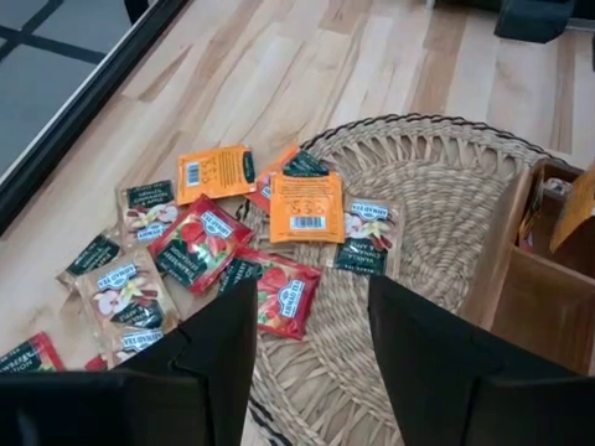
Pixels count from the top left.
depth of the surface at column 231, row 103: 446 mm
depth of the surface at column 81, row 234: 358 mm
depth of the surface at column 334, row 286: 339 mm
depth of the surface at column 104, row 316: 317 mm
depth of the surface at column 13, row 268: 339 mm
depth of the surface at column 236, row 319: 78 mm
